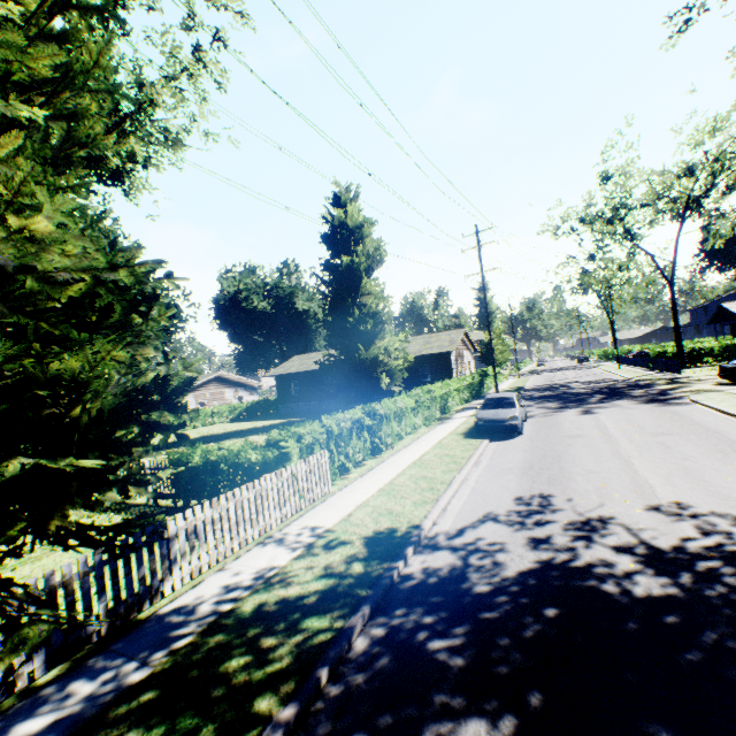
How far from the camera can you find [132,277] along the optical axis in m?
4.58

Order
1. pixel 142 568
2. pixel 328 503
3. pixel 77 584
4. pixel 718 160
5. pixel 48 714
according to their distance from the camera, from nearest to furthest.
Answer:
1. pixel 48 714
2. pixel 142 568
3. pixel 77 584
4. pixel 328 503
5. pixel 718 160

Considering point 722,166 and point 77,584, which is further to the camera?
point 722,166

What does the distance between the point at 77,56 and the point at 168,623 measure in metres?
8.77

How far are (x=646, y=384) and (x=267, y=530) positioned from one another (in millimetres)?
30282

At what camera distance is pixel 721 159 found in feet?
102

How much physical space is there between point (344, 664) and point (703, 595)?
15.4 ft

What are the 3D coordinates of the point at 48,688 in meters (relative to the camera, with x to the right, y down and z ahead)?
(-3.84, 3.86, 4.43)

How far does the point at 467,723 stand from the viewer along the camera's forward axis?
348 cm

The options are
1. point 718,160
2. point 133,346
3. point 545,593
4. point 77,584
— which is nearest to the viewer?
point 545,593

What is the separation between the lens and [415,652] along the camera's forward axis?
4430 mm

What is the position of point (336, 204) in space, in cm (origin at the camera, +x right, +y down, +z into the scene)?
(-279, -1447, 3250)

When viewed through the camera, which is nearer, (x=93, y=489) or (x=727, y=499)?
(x=93, y=489)

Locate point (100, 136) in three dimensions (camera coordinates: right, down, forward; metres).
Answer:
(-4.39, -3.81, 6.05)

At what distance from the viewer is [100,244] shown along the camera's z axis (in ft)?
14.7

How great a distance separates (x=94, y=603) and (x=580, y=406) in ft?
74.8

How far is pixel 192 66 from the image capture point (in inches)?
598

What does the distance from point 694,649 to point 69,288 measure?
820 cm

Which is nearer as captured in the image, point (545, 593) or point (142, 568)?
point (545, 593)

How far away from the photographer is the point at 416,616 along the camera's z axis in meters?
5.06

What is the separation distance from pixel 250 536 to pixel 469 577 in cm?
472

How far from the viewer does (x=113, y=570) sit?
557 cm

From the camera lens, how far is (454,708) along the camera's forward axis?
364 cm
